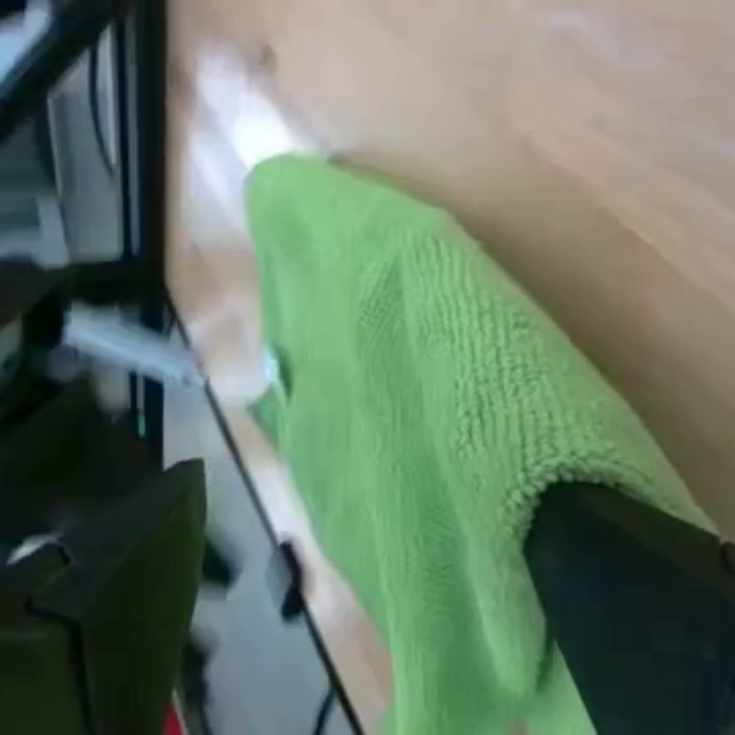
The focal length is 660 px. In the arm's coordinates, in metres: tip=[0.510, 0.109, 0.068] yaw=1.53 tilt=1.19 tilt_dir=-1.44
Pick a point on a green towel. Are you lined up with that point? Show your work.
Green towel: pixel (439, 407)
Where the gripper would land if it went straight down: (458, 458)
Offset right in the image ≈ -0.010 m
Offset up in the image ≈ 0.004 m
Image right, in the arm's axes = (cos(yaw), sin(yaw)) = (cos(1.53), sin(1.53)) = (0.041, 0.999)
Image up, in the arm's axes = (-sin(yaw), cos(yaw)) = (-0.999, 0.041)
Move = offset right · image right + offset up · image up = -0.010 · (0.041, 0.999) + 0.004 · (-0.999, 0.041) = (-0.004, -0.010) m
New position = tip + move = (0.510, 0.109) + (-0.004, -0.010) = (0.506, 0.099) m
Distance to move = √((-0.004)² + (-0.010)²) = 0.011 m
Lined up (within 0.02 m)? 0.011 < 0.02, so yes
